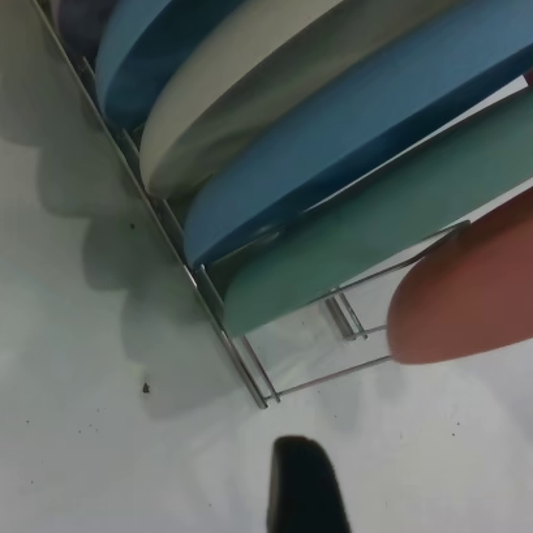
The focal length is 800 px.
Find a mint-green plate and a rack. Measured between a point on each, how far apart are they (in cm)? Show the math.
Mint-green plate: at (507, 144), depth ≈ 21.6 cm
Rack: at (244, 356), depth ≈ 36.7 cm
Difference in the image plane ≈ 8.5 cm
Depth difference = 36.7 - 21.6 = 15.1 cm
Total distance = sqrt(difference in the image plane^2 + depth difference^2) = sqrt(8.5^2 + 15.1^2) = 17.3 cm
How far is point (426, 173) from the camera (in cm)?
23.2
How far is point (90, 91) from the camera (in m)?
0.35
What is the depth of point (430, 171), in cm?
23.1
